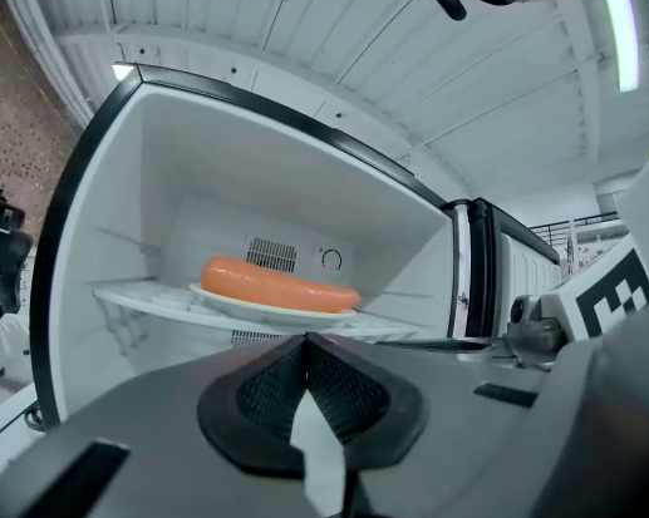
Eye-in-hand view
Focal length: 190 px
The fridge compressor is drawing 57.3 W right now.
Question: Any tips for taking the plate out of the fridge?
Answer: Grip it by the rim and keep it level so the item on top doesn't roll off.

Question: Looking from the camera, how much further away is the spot at pixel column 352, row 274 than the spot at pixel column 234, row 198 in inches?
Answer: Roughly 5.8 inches.

Question: How far does the spot @ column 137, row 295 lie from the point of view of this shot in inches?
Answer: Depth: 4.4 inches.

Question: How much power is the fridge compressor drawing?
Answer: 57.3 W

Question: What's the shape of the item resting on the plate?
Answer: Long rounded cylinder

Question: Find the depth of the spot at pixel column 434, row 111. In inches, please.
Answer: It's about 56.8 inches away.

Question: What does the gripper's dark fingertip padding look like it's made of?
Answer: Textured black rubber

